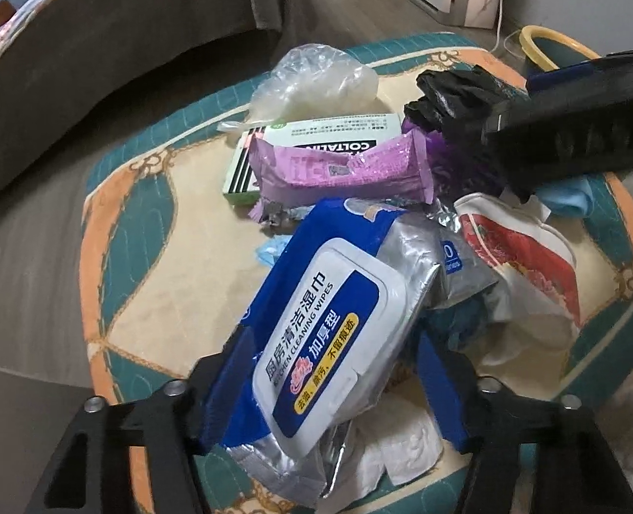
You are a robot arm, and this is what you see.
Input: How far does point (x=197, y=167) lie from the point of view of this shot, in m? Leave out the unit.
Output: 0.239
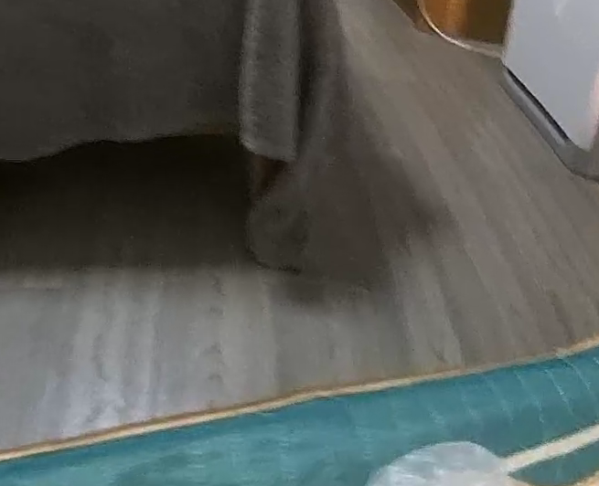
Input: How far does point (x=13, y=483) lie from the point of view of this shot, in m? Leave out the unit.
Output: 0.203
